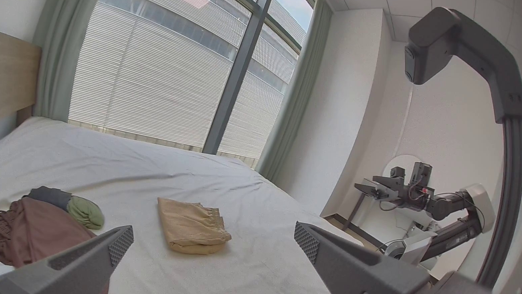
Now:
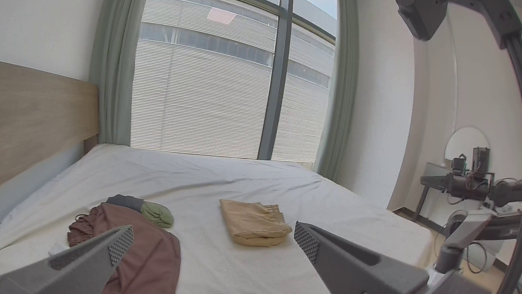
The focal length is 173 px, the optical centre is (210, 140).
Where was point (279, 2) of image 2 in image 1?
[256, 0]
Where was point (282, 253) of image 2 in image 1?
[220, 262]
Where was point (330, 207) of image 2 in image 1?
[270, 212]
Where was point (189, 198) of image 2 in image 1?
[124, 193]
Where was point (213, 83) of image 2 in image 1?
[169, 66]
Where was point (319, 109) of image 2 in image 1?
[271, 112]
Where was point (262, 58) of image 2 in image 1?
[225, 50]
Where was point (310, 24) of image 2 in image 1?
[281, 29]
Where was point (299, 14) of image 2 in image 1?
[273, 17]
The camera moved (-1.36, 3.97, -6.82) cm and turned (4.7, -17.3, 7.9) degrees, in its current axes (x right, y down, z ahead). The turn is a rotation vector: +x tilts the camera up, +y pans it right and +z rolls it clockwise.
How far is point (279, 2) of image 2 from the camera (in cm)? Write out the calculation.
Match in image 1: (256, 0)
Lens distortion: too large to triangulate
Depth by eye: about 159.2 cm
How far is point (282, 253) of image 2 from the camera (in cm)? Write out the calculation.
Match in image 1: (220, 262)
Lens distortion: too large to triangulate
Depth by eye: about 48.3 cm
